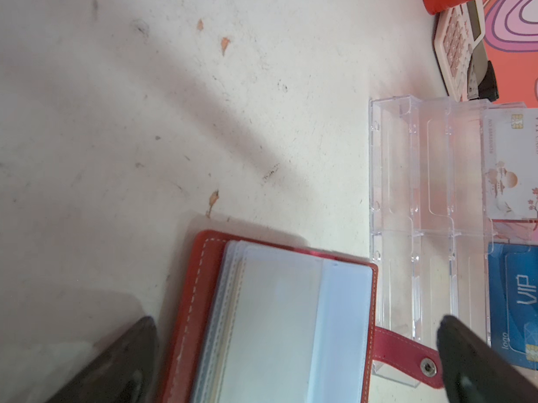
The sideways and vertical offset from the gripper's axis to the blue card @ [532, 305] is 7.8 in right and 4.6 in down.
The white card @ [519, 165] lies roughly 10.7 in from the fingertips.
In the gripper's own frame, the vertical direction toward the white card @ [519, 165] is down.
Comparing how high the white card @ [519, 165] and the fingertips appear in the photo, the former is higher.
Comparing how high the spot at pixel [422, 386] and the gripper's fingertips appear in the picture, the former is lower.
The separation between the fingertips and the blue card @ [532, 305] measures 10.0 in.
